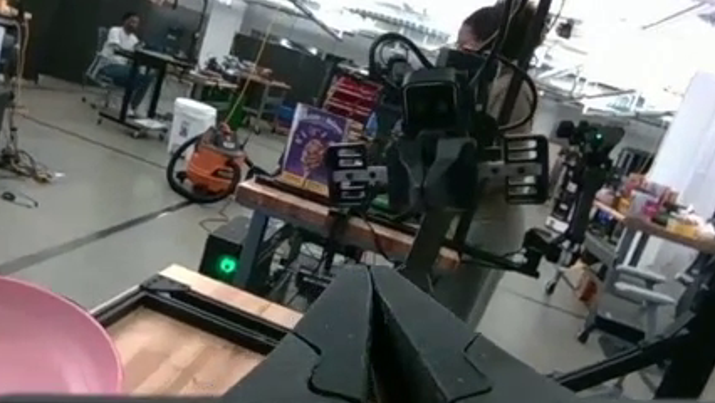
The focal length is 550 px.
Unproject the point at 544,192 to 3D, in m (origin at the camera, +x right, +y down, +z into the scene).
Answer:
(0.153, -0.008, 0.458)

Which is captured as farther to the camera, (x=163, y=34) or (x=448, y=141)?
(x=163, y=34)

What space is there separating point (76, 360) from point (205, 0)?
5930 millimetres

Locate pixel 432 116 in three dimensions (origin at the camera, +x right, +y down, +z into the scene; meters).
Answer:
(0.063, -0.073, 0.469)

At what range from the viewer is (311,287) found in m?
2.542

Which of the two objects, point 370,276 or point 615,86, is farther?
point 615,86

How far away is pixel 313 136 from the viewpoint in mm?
2226

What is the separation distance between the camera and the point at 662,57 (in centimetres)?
541.1

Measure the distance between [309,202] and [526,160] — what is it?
62.01 inches

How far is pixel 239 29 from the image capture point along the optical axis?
5673 mm

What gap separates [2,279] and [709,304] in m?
0.773

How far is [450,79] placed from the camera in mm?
461

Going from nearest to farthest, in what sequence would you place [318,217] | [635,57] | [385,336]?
[385,336] → [318,217] → [635,57]

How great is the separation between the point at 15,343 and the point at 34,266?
8.847 feet

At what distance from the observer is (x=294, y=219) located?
1.918 metres

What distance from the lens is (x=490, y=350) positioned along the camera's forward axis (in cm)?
7.1

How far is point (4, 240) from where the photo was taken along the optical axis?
108.07 inches

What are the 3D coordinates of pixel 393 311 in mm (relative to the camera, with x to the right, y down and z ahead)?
(5, 17, 83)

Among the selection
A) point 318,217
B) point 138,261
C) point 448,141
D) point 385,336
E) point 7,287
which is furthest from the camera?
point 138,261

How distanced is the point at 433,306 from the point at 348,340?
19 mm

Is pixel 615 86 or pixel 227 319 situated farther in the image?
pixel 615 86

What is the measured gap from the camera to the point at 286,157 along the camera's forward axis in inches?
89.19

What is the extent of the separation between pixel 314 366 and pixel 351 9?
5868 mm
